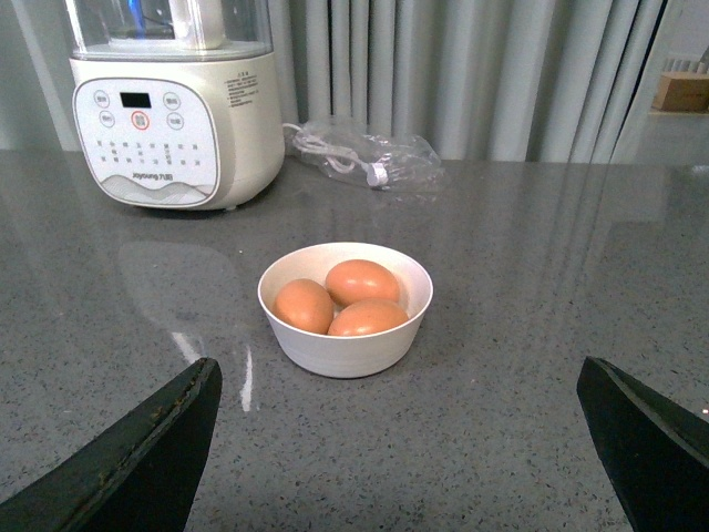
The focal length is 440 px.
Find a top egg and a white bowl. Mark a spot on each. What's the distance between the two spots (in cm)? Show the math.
Top egg: pixel (358, 279), depth: about 32.5 cm
White bowl: pixel (343, 357), depth: about 26.8 cm
Gap across the image: about 4.7 cm
Depth gap = 32.5 - 26.8 = 5.7 cm
Distance = sqrt(gap across the image^2 + depth gap^2) = sqrt(4.7^2 + 5.7^2) = 7.4 cm
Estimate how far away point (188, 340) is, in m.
0.323
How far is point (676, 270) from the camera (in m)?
0.414
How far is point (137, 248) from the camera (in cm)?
44.4
